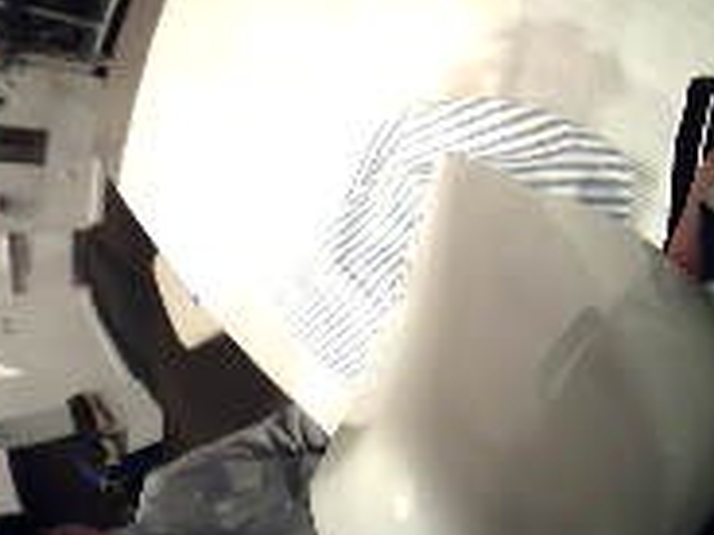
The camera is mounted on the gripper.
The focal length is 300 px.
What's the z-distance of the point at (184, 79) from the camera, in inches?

around 17.9 in

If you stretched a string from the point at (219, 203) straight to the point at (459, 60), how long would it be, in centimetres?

around 40.5 cm

